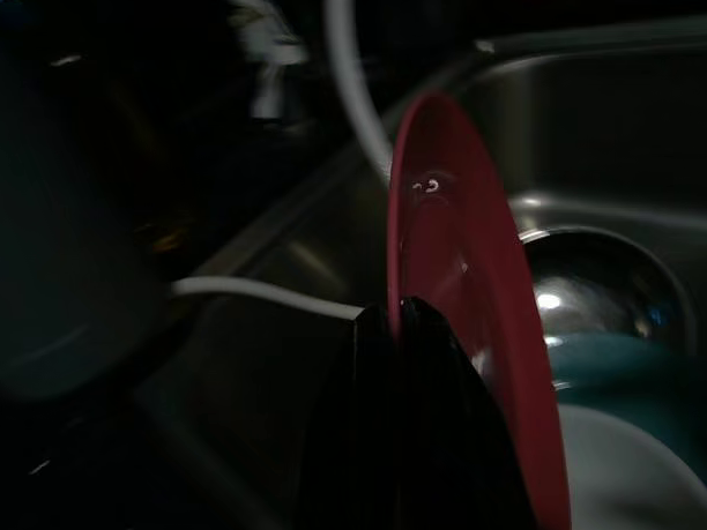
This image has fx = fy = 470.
Input: Give me the depth of the spot at x=148, y=419. [metres]
Output: 0.256
Input: Estimate how far from the lens the spot at x=547, y=452 is. [metres]
Output: 0.197
Input: What's the camera depth reading for the spot at x=468, y=225 in metres?
Output: 0.208
